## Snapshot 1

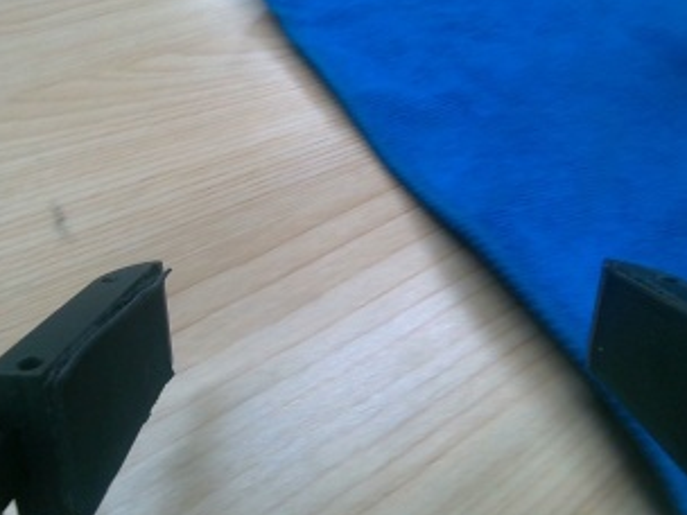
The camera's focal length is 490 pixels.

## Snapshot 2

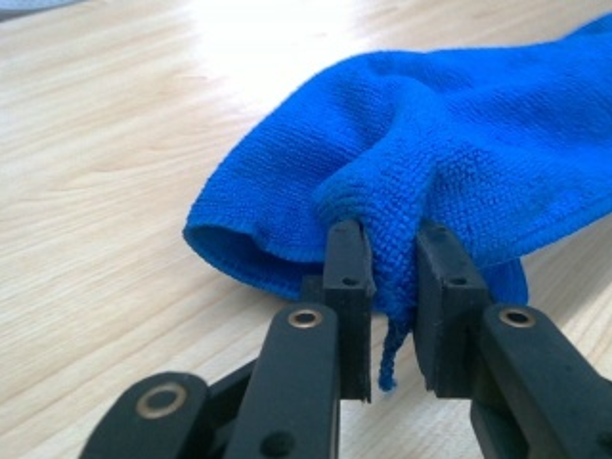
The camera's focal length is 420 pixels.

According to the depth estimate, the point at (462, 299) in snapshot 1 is 146 mm from the camera.
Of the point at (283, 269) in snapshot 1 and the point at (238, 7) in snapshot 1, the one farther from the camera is the point at (238, 7) in snapshot 1.
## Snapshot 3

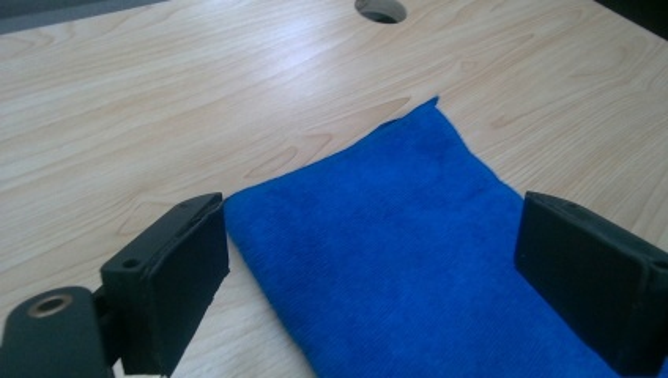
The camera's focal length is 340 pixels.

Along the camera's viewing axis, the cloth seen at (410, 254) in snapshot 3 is 177 mm out.
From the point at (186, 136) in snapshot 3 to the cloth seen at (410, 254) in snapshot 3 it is 146 mm.
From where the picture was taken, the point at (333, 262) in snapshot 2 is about 85 mm away.
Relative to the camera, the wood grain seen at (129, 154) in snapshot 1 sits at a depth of 163 mm.
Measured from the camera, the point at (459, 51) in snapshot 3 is 293 mm away.
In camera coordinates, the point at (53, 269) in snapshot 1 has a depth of 137 mm.
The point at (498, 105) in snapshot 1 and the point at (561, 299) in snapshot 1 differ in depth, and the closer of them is the point at (561, 299) in snapshot 1.
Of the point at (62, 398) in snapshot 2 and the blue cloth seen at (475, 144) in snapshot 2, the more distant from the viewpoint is the point at (62, 398) in snapshot 2.
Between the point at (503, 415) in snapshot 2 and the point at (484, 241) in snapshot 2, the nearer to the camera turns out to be the point at (503, 415) in snapshot 2.
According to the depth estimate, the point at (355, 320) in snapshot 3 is 156 mm from the camera.
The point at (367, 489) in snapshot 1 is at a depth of 115 mm.
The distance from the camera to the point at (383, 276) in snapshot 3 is 169 mm.
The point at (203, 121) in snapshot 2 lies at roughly 254 mm from the camera.
